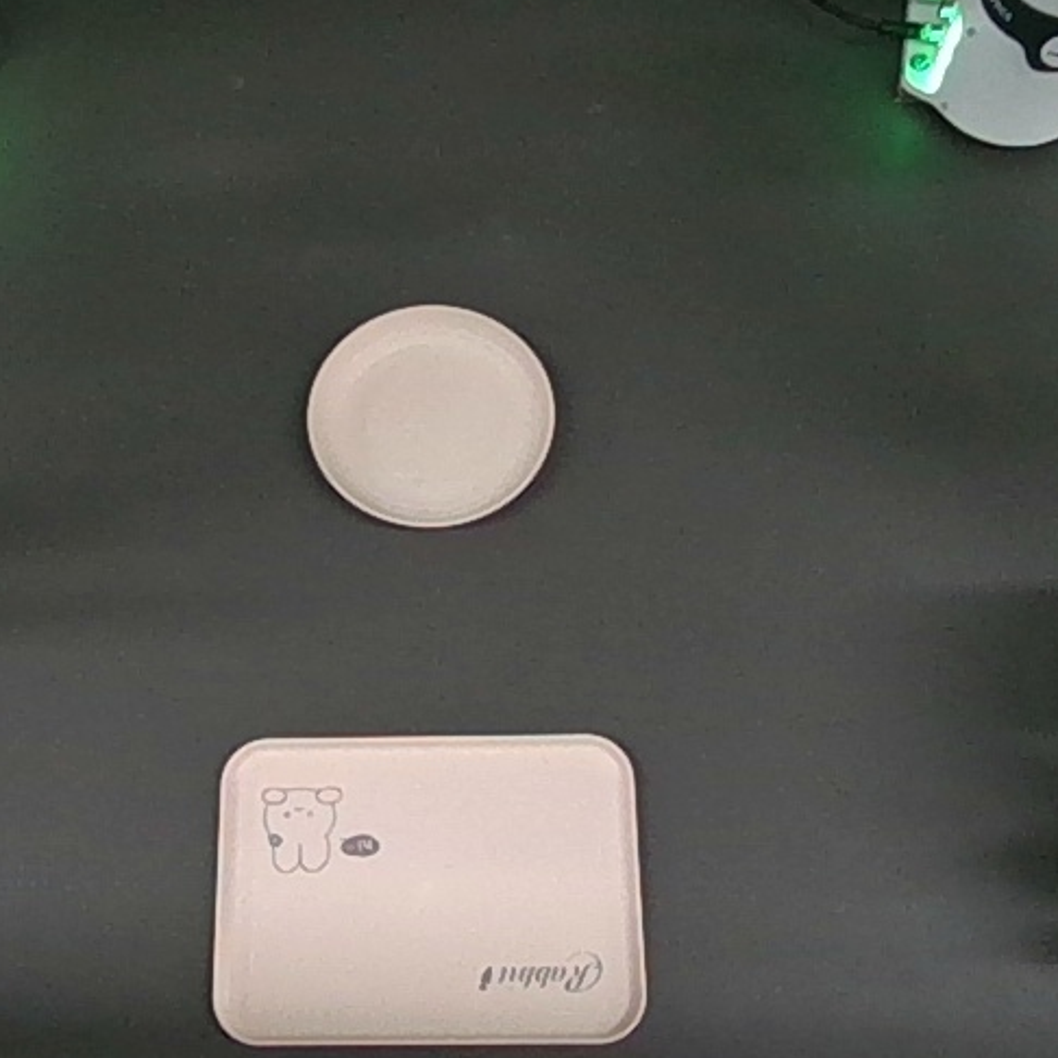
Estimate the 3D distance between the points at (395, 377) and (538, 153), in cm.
24.8
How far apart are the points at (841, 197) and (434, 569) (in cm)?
48.6
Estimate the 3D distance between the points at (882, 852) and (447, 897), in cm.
31.5
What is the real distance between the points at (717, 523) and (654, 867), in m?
0.277
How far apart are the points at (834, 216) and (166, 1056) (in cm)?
86.4
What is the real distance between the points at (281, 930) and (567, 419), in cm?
45.6
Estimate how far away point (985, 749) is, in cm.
104.0
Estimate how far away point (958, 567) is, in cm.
109.2
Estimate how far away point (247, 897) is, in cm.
103.2
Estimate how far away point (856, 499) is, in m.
1.115
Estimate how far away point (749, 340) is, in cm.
117.2
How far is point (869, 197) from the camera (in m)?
1.216
